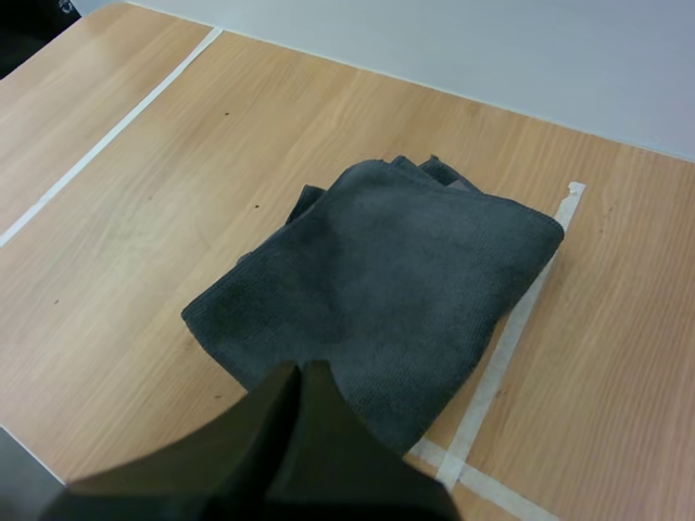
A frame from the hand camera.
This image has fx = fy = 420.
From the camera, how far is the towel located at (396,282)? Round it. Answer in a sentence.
The depth of the towel located at (396,282) is 30cm.
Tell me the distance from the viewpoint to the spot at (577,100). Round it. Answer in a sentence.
From the viewpoint of this photo, the spot at (577,100) is 35cm away.
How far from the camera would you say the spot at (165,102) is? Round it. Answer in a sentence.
From the viewpoint of this photo, the spot at (165,102) is 46cm away.
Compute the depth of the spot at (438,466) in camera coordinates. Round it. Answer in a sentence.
The distance between the lens and the spot at (438,466) is 26cm.
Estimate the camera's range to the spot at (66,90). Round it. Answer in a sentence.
The camera sees the spot at (66,90) at a depth of 50cm.
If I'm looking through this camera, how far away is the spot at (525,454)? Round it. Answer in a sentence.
The camera's distance to the spot at (525,454) comes out to 26cm.
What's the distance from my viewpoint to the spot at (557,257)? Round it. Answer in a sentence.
The photo places the spot at (557,257) at a depth of 32cm.
